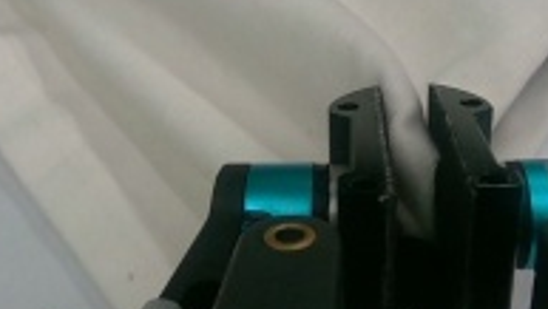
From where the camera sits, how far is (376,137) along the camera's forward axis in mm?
92

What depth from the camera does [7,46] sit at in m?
0.20

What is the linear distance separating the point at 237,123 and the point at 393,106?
51 mm

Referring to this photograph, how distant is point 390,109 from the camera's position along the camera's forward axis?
0.11 metres

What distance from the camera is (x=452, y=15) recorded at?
15.9cm

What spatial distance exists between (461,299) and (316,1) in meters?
0.09

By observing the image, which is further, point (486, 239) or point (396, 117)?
point (396, 117)

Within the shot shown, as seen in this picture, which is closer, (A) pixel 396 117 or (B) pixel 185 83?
(A) pixel 396 117

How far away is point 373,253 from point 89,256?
0.274 ft

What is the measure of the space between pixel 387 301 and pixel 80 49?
0.13 m

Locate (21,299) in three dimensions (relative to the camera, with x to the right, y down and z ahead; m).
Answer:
(-0.054, 0.031, 0.141)

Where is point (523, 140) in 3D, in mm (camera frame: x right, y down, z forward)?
(60, -3, 143)

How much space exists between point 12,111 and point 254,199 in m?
0.12

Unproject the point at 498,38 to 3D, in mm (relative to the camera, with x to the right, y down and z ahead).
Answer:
(54, -28, 144)

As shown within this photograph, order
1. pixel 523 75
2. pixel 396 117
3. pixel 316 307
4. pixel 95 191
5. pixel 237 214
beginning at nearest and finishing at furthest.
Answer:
pixel 316 307 → pixel 237 214 → pixel 396 117 → pixel 523 75 → pixel 95 191

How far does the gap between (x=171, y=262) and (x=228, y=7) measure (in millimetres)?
67

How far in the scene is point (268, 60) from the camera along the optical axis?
15.5 cm

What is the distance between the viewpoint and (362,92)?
112 mm

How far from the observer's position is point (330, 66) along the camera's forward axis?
140 millimetres

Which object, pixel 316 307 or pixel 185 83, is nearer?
pixel 316 307

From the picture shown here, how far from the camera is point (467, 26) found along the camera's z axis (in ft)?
0.51

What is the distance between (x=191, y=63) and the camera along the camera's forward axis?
0.17 meters

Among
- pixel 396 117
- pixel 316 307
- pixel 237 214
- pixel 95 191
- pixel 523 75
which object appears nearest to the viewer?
pixel 316 307
